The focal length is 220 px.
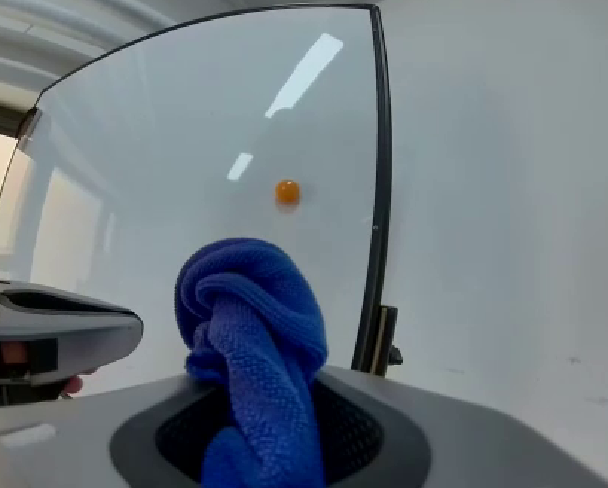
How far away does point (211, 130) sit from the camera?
309mm

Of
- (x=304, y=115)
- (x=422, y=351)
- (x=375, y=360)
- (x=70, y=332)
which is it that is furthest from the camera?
(x=422, y=351)

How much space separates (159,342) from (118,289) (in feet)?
0.342

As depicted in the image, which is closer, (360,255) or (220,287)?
(220,287)

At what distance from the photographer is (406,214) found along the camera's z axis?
0.603m

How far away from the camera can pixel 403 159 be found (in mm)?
635

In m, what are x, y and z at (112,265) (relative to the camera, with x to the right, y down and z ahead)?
(-0.287, 0.031, 0.266)

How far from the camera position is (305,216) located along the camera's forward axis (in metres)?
0.281

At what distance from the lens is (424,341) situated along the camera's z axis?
1.642ft

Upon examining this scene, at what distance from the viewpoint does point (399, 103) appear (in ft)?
2.211

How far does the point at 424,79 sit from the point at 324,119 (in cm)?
62.8

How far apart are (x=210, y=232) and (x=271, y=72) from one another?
29.0cm

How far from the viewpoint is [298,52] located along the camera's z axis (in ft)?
1.091

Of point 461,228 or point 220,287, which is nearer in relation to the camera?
point 220,287

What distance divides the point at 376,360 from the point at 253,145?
1.053 ft

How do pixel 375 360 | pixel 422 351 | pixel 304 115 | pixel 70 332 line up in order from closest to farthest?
pixel 70 332 → pixel 375 360 → pixel 304 115 → pixel 422 351

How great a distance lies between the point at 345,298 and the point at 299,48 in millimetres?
423

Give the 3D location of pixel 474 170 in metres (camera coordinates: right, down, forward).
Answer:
(0.451, -0.192, 0.517)

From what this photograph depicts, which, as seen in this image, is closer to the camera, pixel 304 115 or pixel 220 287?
pixel 220 287

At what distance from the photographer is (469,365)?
0.428 metres

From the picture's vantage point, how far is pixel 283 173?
0.956 feet

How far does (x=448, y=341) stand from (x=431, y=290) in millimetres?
126

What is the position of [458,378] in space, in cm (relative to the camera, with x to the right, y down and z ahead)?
(36.7, 30.3, 43.1)
